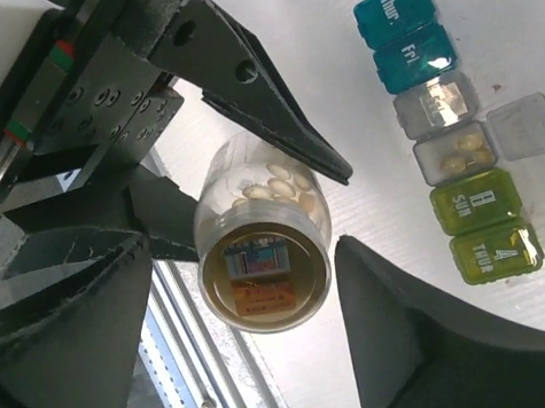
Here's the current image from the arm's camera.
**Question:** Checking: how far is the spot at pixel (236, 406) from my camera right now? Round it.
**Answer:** 15 in

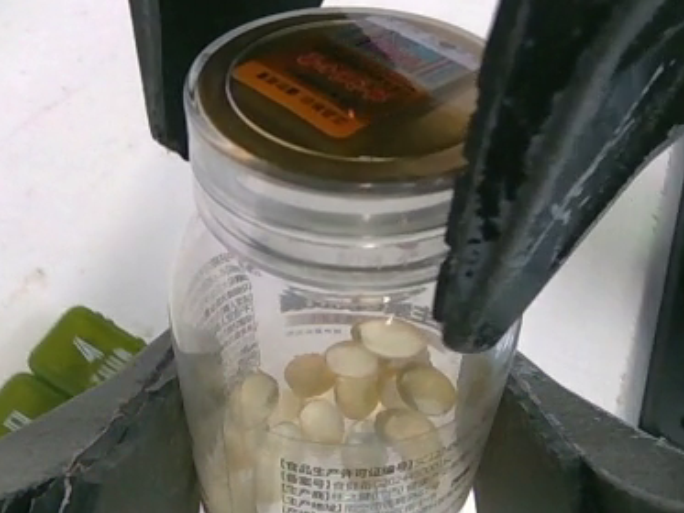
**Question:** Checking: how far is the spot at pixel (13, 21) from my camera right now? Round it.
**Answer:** 13 in

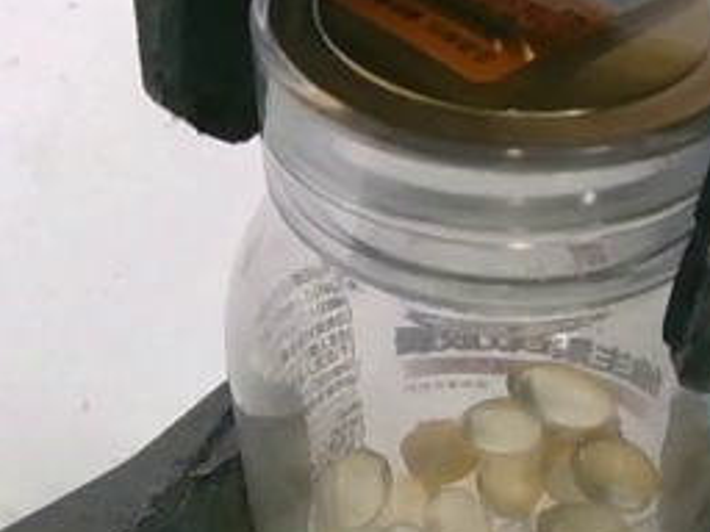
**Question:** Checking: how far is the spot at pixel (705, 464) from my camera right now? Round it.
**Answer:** 4 in

